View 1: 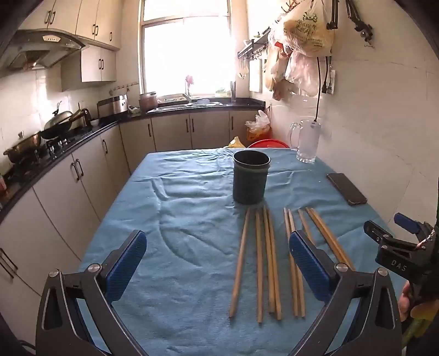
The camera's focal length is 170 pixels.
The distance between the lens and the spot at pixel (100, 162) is 1.12 m.
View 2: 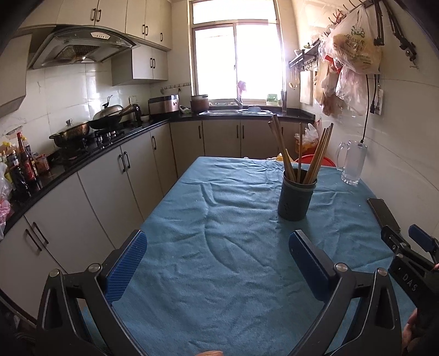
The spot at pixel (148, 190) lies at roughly 1.38 m from the camera.
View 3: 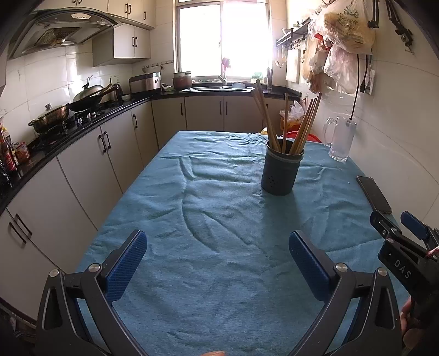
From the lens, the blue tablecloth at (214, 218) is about 0.30 m away.
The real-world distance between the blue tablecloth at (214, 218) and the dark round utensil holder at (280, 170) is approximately 0.16 m.
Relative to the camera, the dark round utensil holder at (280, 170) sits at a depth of 0.32 m.
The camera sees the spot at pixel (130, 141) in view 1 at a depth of 1.51 m.
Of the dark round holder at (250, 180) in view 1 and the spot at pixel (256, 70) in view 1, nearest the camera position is the dark round holder at (250, 180) in view 1.
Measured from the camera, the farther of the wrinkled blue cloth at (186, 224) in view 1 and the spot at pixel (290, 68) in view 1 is the spot at pixel (290, 68) in view 1.
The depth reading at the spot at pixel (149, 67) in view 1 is 1.65 m.
